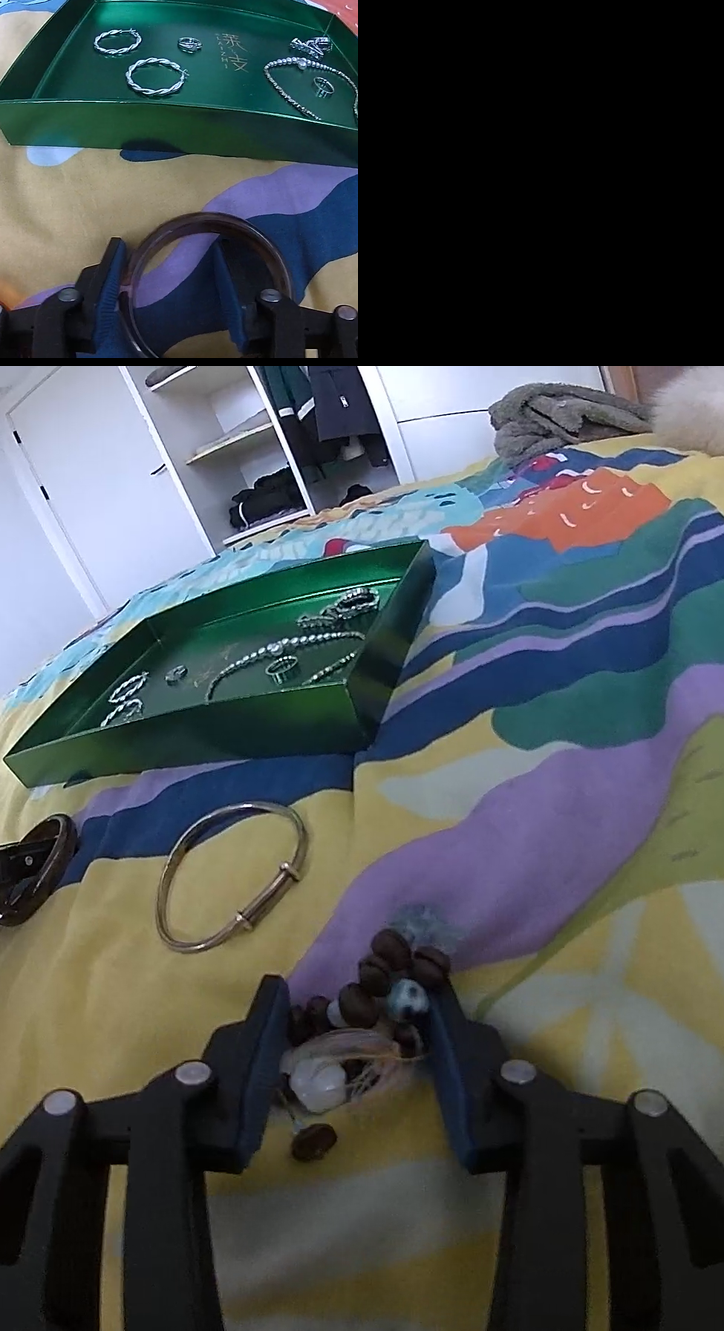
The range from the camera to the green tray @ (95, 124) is 0.122 metres.
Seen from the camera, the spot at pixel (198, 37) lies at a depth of 0.207 metres.
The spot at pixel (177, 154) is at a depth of 0.140 metres.
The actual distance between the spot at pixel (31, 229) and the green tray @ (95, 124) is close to 0.061 metres.
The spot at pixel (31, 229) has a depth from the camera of 0.112 metres.
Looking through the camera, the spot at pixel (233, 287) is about 0.083 metres away.
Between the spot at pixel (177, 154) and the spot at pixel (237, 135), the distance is 0.033 metres.
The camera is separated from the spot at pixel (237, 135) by 0.129 metres.
